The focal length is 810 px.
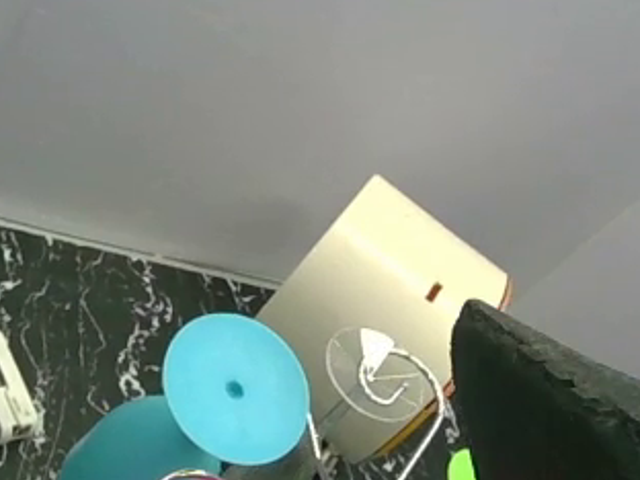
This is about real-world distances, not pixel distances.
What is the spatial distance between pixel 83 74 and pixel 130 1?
0.296 ft

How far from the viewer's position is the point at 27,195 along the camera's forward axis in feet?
2.727

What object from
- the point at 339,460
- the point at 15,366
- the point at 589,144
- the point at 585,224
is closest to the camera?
the point at 15,366

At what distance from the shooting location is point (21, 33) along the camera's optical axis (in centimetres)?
69.5

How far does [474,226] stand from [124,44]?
1.740 ft

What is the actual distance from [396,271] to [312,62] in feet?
0.768

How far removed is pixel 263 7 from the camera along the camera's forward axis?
0.748 metres

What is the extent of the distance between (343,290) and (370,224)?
0.067m

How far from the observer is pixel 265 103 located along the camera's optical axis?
83.2 centimetres

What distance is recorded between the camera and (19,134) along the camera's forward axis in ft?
2.529

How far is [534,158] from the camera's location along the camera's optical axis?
996 mm

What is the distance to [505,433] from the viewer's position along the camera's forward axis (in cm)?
12.8

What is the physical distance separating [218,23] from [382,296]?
0.968ft

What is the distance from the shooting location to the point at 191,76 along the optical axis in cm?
78.2

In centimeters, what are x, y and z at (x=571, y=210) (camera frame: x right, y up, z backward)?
(32.1, 3.9, -108.4)

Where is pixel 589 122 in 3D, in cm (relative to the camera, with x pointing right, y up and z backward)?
(31.0, 13.8, -97.1)

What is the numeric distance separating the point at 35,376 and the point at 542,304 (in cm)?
73.0

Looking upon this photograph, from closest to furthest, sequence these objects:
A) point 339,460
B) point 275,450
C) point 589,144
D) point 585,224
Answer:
point 275,450 → point 339,460 → point 589,144 → point 585,224

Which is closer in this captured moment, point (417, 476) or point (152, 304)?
point (152, 304)

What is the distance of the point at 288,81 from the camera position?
0.818 meters

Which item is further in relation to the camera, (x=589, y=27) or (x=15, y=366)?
(x=589, y=27)

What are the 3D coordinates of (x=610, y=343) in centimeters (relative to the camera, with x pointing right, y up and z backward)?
(36.1, -12.9, -106.3)

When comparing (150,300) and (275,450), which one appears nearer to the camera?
(275,450)
